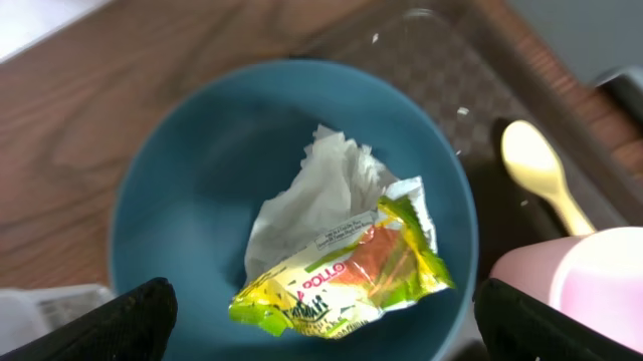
Operator: Between pixel <193, 217> and the smooth dark blue bowl @ <191, 181>, how far is it?
Robot: 2.4cm
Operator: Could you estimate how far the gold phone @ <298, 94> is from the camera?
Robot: I don't see a gold phone.
Operator: How far is it from pixel <199, 279> over to pixel <615, 257>?
Robot: 22.2cm
